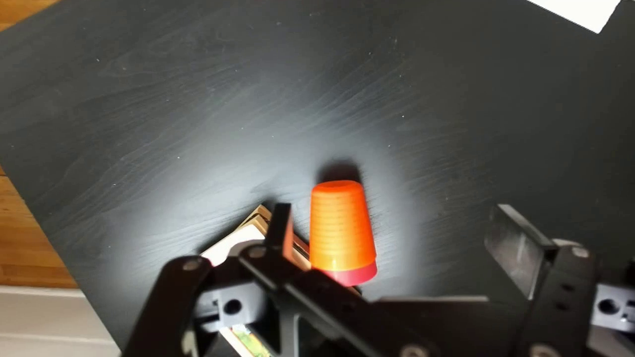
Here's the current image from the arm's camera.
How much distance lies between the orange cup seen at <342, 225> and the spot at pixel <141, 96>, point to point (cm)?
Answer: about 27.1 cm
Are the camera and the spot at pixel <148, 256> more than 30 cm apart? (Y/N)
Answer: Y
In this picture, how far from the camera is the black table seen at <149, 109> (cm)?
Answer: about 41.9 cm
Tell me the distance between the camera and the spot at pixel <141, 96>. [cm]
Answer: about 41.5 cm
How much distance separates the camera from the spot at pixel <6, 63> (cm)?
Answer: about 41.2 cm
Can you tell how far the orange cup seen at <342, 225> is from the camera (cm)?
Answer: about 37.9 cm
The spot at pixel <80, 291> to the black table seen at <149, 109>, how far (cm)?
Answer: about 86.4 cm
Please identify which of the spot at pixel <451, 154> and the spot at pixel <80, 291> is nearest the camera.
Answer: the spot at pixel <451, 154>
